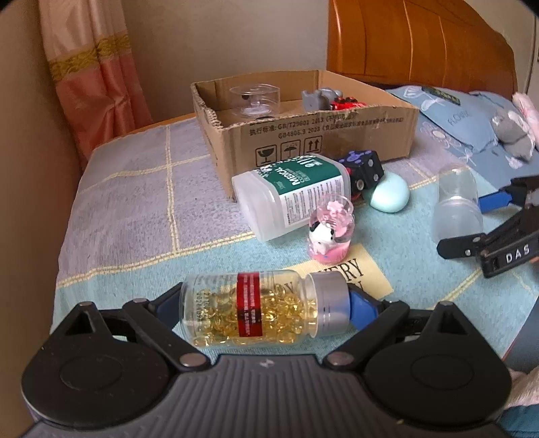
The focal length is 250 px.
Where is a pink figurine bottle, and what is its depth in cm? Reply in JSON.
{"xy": [332, 224], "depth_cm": 16.7}
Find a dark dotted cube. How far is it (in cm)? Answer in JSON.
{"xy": [363, 164], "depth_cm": 20.8}
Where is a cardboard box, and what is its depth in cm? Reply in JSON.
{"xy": [240, 145], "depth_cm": 19.8}
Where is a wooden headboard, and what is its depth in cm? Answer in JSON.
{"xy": [391, 32], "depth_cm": 66.2}
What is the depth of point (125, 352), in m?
0.06
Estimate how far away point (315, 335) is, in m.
0.12
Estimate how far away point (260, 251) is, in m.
0.20
